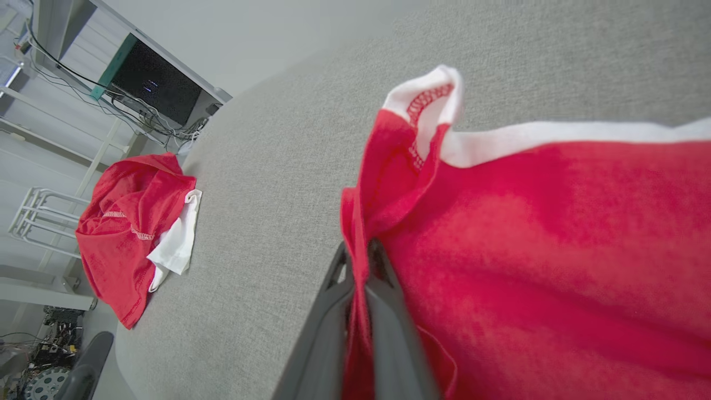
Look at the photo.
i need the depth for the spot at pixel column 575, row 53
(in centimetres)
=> The estimated depth of the spot at pixel column 575, row 53 from the camera is 14.6 cm.
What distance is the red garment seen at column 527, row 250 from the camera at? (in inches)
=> The distance from the camera to the red garment seen at column 527, row 250 is 4.4 in.
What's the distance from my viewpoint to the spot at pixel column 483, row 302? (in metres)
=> The distance from the camera to the spot at pixel column 483, row 302 is 0.107 m.
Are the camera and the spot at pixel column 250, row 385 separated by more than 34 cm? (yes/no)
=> no
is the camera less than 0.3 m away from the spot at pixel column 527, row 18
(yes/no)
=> yes
